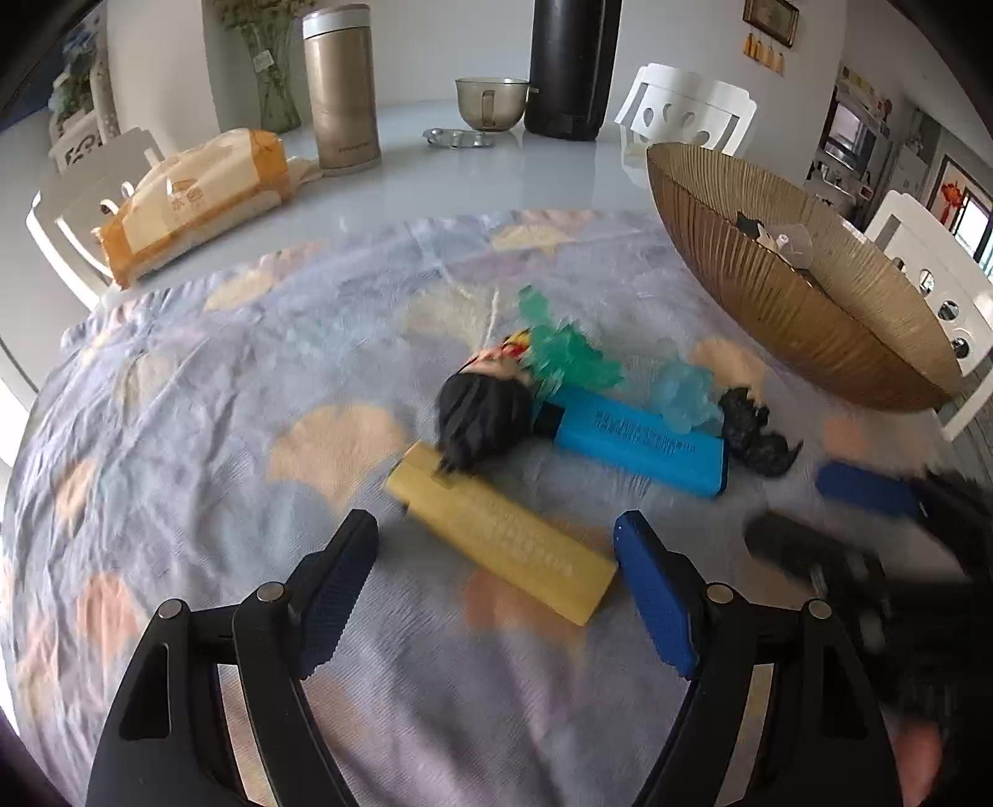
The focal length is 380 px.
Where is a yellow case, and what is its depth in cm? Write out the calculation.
Location: (494, 531)
Opposite edges: (479, 563), (516, 504)
Apparent span = sqrt((516 - 479)**2 + (563 - 504)**2) = 70 px
Physical span ~ 2.2 cm
Distance = focal length * physical span / apparent span = 380 * 2.2 / 70 = 11.9 cm
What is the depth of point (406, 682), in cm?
9.1
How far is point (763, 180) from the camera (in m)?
0.226
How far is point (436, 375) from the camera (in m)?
0.159
